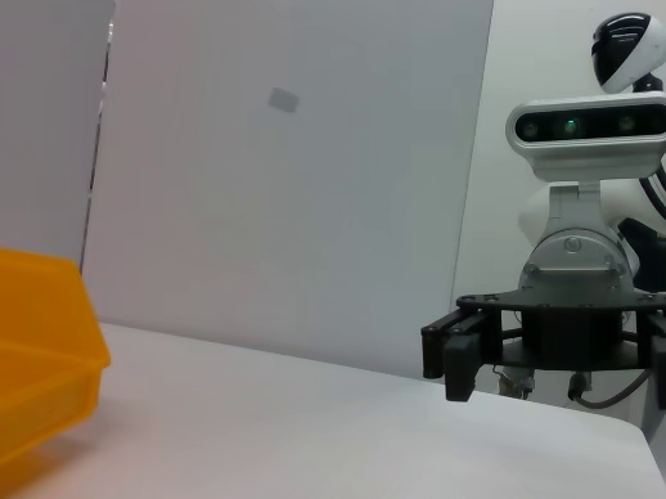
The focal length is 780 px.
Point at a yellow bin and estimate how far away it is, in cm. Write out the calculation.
Location: (55, 358)
Edges: (55, 259), (55, 434)
Span in the image = 434 - 259 = 175 px
Real span ≈ 11.2 cm
Distance = focal length · real span / span in the image = 780 · 11.2 / 175 = 49.9 cm
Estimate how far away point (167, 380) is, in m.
0.68
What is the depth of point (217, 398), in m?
0.65
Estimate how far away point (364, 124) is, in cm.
81.8
